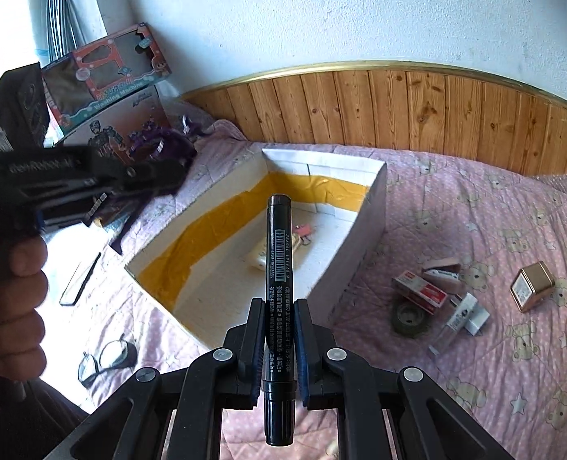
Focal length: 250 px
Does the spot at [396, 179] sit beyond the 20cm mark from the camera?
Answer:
Yes
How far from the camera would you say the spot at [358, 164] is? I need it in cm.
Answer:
Its depth is about 34.0cm.
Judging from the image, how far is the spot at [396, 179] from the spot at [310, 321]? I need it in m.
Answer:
My estimate is 0.467m.
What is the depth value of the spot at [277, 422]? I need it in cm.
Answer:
About 8.8cm from the camera.
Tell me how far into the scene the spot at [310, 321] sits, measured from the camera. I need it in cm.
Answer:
It's 10.0cm away.
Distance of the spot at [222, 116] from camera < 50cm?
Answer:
No
